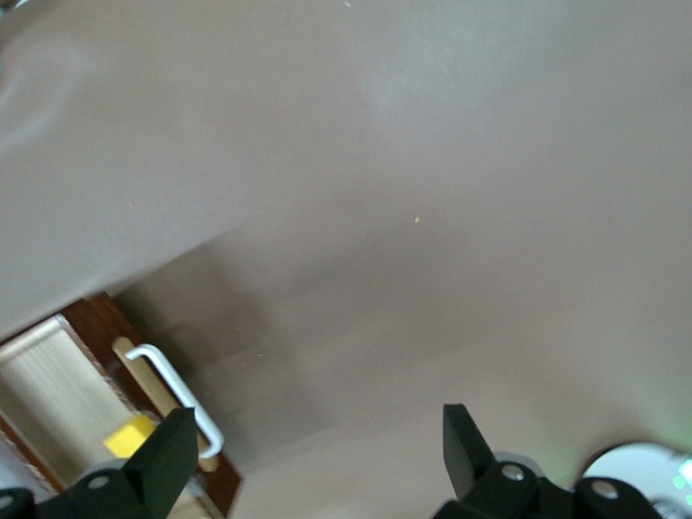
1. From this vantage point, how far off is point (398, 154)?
Roughly 53.7 cm from the viewpoint.
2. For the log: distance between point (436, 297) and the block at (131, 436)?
Straight line: 42.9 cm.
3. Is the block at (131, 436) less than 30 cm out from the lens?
Nope
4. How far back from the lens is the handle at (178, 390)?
Looks like 50.5 cm.
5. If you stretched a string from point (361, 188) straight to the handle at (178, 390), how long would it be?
Straight line: 34.1 cm.
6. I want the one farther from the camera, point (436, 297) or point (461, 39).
Looks like point (436, 297).
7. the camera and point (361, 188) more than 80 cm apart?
Nope
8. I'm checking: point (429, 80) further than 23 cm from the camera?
Yep
